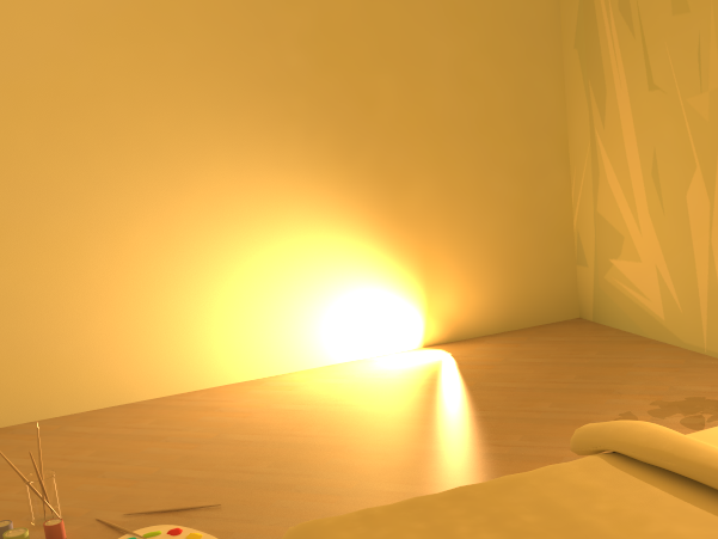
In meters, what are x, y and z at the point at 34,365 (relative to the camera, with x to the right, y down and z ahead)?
(-1.41, 0.42, 4.59)

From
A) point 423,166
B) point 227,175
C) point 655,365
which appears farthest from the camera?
point 423,166

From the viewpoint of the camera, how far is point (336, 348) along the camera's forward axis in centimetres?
505

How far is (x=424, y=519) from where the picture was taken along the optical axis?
6.59 feet

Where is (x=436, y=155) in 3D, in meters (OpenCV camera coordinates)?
(0.37, -0.54, 5.11)

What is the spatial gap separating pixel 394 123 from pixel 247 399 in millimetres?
1472

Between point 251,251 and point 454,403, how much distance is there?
1.25 metres

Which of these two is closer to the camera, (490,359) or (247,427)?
(247,427)

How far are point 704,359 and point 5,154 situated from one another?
305cm

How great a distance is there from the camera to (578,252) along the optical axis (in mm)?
5397

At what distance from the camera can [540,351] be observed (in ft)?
16.0

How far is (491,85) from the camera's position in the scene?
16.9 ft

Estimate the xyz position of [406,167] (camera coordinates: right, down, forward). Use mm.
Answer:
(227, -479, 5066)

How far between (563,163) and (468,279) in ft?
2.48

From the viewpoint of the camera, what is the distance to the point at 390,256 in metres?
5.09

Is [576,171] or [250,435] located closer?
[250,435]

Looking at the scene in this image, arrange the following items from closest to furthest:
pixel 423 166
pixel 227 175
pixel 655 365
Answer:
1. pixel 655 365
2. pixel 227 175
3. pixel 423 166

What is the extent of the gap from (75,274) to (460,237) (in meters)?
1.83

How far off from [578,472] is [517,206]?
322 cm

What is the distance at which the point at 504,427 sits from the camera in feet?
12.6

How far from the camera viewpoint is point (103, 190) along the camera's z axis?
4603 mm

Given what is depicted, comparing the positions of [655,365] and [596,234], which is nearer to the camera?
[655,365]

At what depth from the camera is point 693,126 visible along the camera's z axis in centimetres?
439
